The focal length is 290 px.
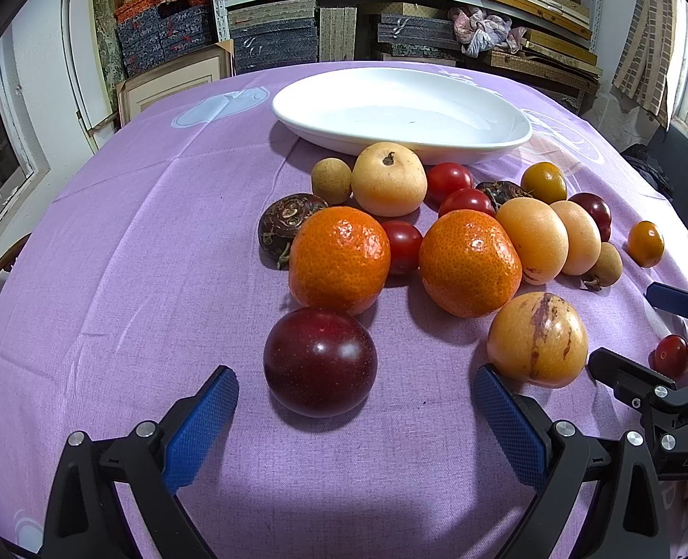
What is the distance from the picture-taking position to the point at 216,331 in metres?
0.13

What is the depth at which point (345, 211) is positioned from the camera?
0.11 meters

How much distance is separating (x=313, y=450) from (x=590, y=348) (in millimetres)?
148

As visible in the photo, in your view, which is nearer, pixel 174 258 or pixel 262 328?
pixel 262 328

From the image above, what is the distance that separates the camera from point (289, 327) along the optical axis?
9.3 centimetres

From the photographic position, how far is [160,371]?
4.57 inches

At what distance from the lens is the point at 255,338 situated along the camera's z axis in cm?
12.7

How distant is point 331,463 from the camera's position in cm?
9.3

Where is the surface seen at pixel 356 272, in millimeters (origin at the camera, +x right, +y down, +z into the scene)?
(5, -2, 101)

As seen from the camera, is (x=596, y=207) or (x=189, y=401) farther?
(x=596, y=207)

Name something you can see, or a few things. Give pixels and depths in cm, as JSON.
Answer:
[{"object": "dark purple round plum", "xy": [320, 361], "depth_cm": 8.7}, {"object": "empty white oval ceramic plate", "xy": [403, 111], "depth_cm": 27.8}, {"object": "dark brown wrinkled fruit", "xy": [285, 229], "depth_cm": 13.9}, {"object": "purple printed tablecloth", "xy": [120, 247], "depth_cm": 17.3}]

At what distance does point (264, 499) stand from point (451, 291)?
109 millimetres

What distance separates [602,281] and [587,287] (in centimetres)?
1.1

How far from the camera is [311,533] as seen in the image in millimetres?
75

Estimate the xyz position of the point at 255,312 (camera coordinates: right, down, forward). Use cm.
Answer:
(-4.3, 1.6, 13.6)

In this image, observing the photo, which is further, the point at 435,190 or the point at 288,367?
the point at 435,190

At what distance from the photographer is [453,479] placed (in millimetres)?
85
